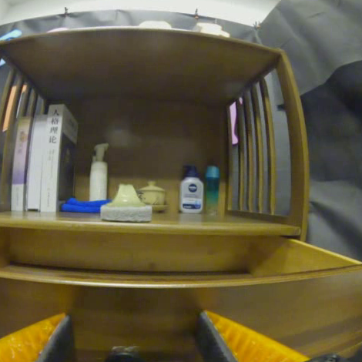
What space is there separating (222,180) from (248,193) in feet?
0.47

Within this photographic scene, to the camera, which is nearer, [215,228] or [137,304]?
[137,304]

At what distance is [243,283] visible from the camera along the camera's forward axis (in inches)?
5.70

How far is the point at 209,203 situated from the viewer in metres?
0.66

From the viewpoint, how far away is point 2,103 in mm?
389

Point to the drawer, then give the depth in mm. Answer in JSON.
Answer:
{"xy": [126, 301], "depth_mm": 128}

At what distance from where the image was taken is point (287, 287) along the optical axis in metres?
0.15

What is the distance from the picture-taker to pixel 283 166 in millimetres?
1011

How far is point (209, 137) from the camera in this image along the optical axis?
0.71 m

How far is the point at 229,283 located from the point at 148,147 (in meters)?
0.58

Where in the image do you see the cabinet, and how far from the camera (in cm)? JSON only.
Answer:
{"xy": [133, 62], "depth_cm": 48.0}

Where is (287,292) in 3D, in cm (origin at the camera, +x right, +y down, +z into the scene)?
(8.1, 8.6, 14.9)

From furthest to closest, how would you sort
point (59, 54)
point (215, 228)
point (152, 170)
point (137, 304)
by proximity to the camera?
point (152, 170)
point (59, 54)
point (215, 228)
point (137, 304)

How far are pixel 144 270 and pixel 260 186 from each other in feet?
1.02

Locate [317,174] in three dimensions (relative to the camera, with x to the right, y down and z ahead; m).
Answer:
(0.594, -0.057, 0.956)

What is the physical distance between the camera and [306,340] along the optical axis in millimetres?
151

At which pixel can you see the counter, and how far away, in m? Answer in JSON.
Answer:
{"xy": [133, 222], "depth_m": 0.324}

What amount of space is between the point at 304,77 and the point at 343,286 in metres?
1.04

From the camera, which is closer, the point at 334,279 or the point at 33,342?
the point at 33,342

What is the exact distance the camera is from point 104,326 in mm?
123
